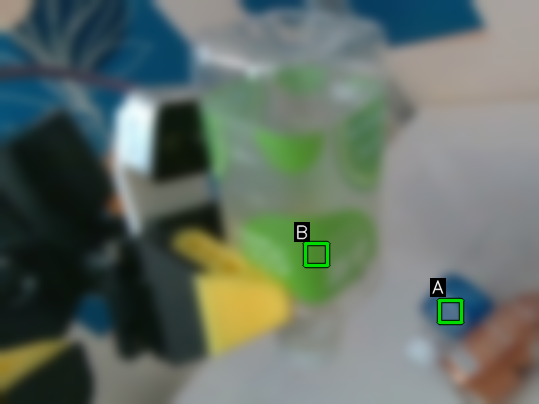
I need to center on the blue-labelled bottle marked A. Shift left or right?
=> Right.
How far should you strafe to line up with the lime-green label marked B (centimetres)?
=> 0.5 cm left.
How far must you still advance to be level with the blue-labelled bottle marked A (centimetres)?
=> About 29.7 cm.
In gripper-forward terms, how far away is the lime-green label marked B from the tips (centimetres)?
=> About 8.7 cm.
